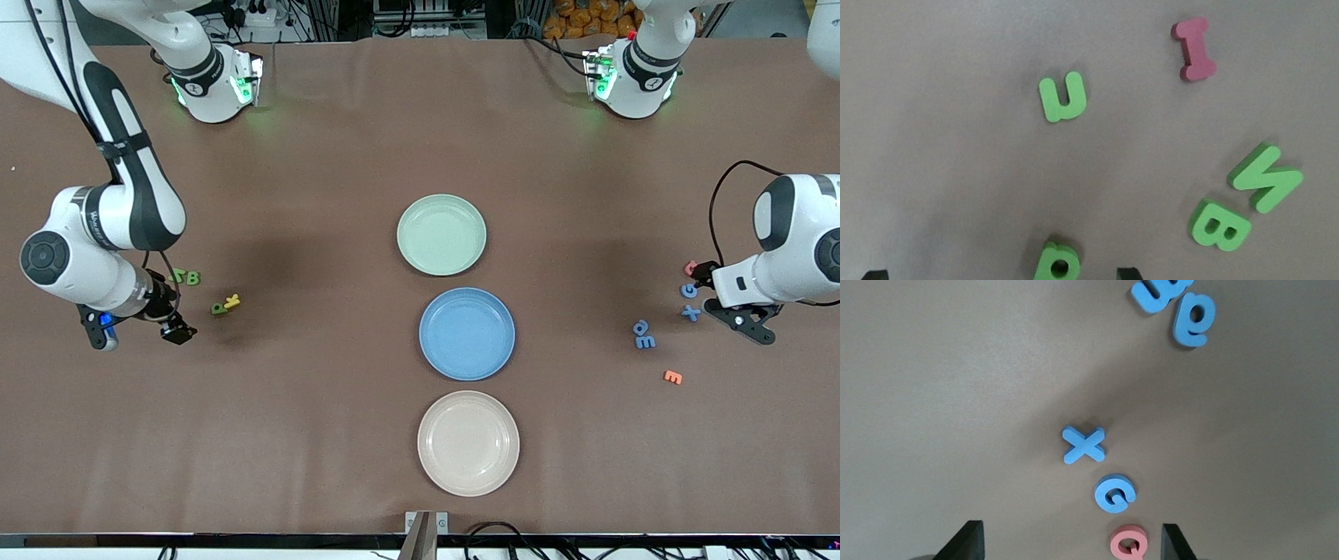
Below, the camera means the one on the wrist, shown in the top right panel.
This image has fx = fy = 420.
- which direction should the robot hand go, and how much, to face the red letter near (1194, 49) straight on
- Right: 10 cm / up: 9 cm.
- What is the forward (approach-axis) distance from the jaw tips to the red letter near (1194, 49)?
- 7 cm.
